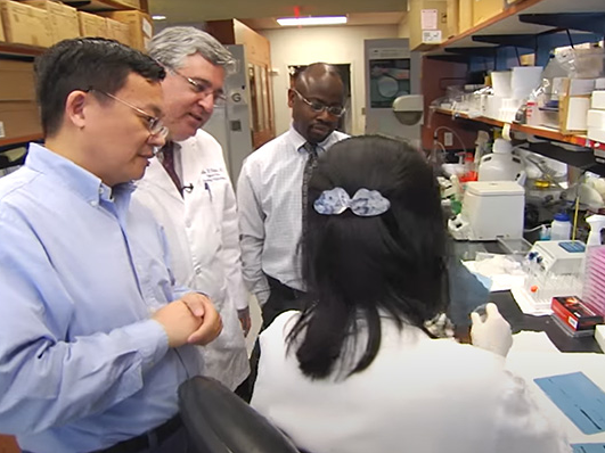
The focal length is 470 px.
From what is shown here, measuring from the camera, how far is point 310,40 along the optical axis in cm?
724

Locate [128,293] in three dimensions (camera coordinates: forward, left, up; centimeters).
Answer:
(98, 35, -14)

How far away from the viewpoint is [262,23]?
22.5ft

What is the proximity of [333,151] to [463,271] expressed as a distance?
131 centimetres

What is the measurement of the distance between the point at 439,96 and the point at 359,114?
9.59 feet

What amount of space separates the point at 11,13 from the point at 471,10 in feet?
7.61

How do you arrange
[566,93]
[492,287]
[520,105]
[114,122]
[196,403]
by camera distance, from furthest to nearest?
[520,105] → [492,287] → [566,93] → [114,122] → [196,403]

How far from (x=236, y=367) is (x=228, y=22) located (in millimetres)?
4422

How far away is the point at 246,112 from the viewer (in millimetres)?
5193

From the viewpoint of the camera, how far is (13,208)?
34.4 inches

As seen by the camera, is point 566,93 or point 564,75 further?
point 564,75

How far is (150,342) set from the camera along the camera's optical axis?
3.02 ft

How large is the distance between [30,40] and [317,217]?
2.52 meters

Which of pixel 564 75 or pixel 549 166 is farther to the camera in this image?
pixel 549 166

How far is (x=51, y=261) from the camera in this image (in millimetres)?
893

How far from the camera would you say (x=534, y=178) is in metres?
2.86

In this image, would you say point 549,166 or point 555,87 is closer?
point 555,87

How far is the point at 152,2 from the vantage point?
5.58 metres

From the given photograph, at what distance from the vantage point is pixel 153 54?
1588mm

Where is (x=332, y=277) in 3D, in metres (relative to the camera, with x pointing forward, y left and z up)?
(0.76, -0.05, -0.08)

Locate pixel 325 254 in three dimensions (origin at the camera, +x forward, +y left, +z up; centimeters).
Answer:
(76, -4, -5)

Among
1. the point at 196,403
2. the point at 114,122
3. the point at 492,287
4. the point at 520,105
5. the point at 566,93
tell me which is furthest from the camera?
the point at 520,105

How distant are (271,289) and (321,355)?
50.8 inches
